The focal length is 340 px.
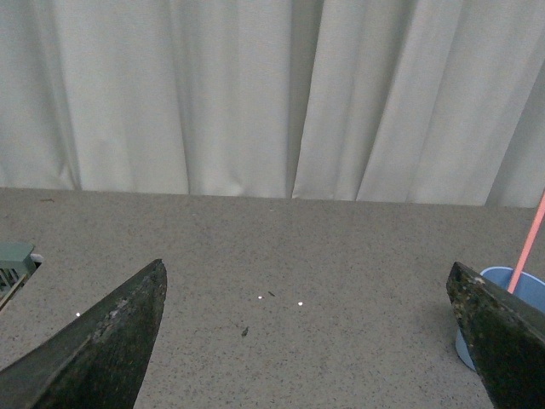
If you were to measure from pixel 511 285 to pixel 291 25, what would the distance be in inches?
17.67

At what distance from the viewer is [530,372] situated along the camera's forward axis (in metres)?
0.07

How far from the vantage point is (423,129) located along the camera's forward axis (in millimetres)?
584

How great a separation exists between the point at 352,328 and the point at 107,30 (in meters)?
0.54

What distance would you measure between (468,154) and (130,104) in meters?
0.60

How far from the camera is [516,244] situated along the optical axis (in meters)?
0.59

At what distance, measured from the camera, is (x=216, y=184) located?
66.2 centimetres

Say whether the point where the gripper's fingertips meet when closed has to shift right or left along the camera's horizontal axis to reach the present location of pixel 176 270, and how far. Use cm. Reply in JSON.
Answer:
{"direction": "left", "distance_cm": 14.5}

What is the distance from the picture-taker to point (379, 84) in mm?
566

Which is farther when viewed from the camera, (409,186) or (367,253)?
(409,186)

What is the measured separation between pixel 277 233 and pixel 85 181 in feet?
1.24

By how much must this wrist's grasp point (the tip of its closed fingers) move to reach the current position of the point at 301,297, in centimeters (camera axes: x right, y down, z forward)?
(2.9, 9.6, 35.1)

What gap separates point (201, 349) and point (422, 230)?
429 millimetres

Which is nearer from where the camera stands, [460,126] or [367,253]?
[367,253]

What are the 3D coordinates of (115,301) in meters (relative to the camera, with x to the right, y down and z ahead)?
(-0.036, 0.021, 0.078)

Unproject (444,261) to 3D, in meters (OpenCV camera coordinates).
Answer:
(0.272, 0.081, 0.535)

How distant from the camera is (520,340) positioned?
0.07 meters

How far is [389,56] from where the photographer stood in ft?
1.78

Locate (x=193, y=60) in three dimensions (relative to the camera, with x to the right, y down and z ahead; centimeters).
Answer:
(-12.5, -23.8, 53.8)

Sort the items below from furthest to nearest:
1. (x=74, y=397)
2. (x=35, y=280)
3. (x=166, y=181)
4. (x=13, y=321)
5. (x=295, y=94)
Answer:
1. (x=166, y=181)
2. (x=295, y=94)
3. (x=35, y=280)
4. (x=13, y=321)
5. (x=74, y=397)

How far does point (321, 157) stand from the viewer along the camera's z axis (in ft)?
2.04

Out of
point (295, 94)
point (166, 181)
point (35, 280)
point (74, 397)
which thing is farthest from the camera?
point (166, 181)

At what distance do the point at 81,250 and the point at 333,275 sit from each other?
0.38m

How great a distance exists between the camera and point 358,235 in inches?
22.67

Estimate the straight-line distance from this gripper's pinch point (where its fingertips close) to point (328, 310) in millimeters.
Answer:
359

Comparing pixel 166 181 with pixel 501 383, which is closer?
pixel 501 383

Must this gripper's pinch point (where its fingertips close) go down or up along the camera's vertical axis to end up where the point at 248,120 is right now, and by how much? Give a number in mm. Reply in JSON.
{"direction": "up", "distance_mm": 175}
